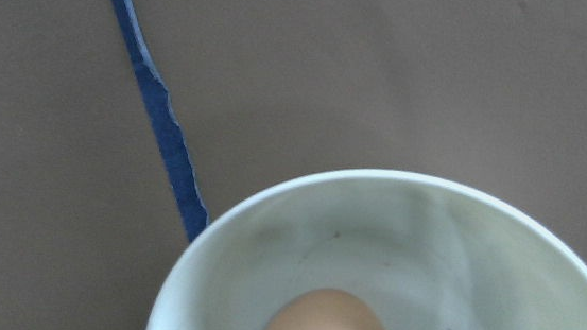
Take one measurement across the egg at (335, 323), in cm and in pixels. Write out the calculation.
Real size ≈ 3.7 cm
Edge pixels: (269, 323), (380, 323)
Size in pixels = 380 - 269 = 111 px
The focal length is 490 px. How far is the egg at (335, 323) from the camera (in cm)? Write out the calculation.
Depth = focal length × real size / size in pixels = 490 × 3.7 / 111 = 16.3 cm
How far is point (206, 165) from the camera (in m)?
0.17
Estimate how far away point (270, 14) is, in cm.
16.3
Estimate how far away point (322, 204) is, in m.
0.16
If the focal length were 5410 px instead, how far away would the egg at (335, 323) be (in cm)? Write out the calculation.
Depth = focal length × real size / size in pixels = 5410 × 3.7 / 111 = 180.3 cm
